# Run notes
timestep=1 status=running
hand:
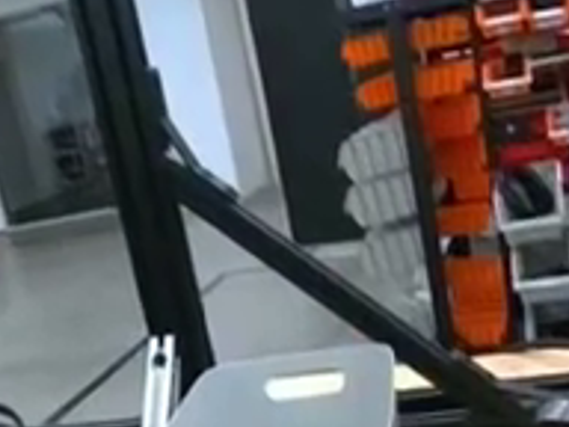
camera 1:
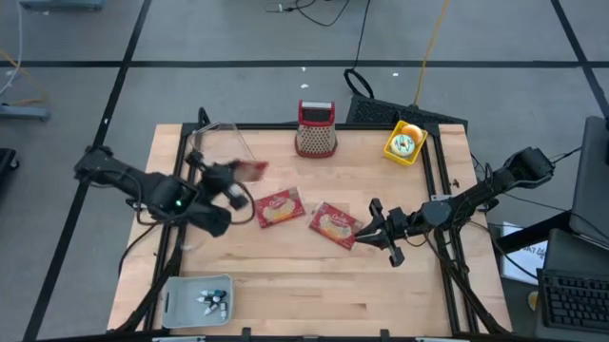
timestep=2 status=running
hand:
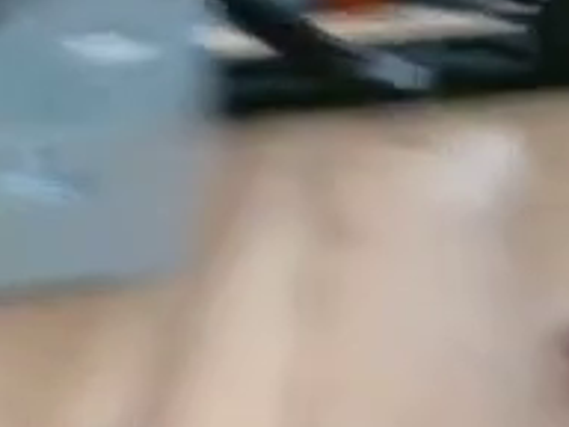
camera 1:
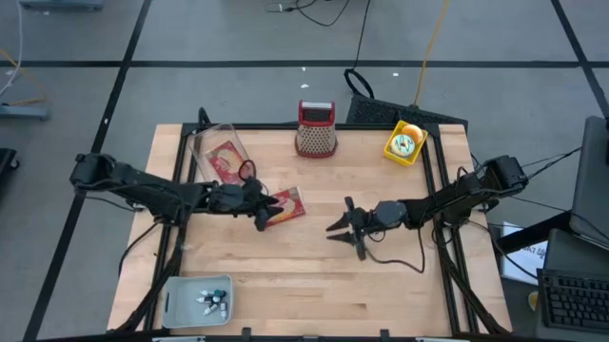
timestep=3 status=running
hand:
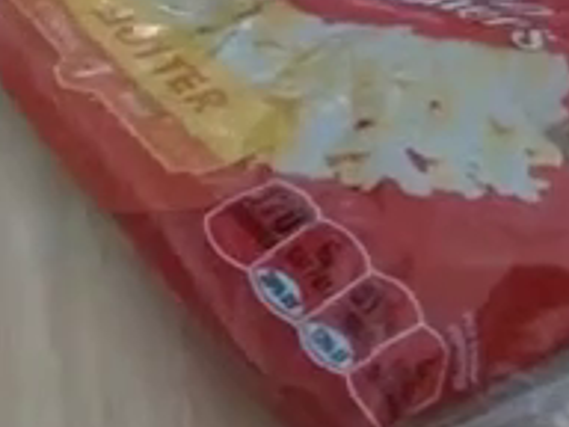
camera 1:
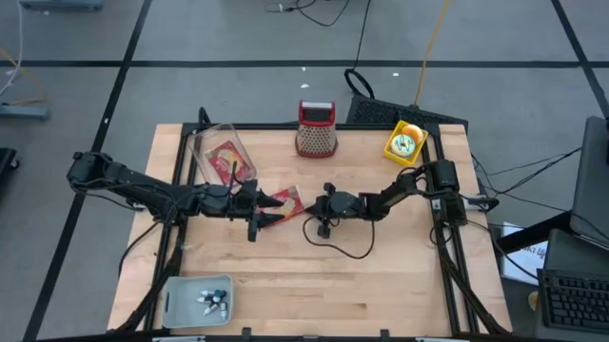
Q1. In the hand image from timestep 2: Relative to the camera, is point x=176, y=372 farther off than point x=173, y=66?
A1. no

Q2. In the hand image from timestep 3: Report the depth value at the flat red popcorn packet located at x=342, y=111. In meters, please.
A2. 0.15 m, roughly.

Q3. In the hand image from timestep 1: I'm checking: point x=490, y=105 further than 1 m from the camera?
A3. yes

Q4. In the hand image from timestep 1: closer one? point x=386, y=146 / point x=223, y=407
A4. Going with point x=223, y=407.

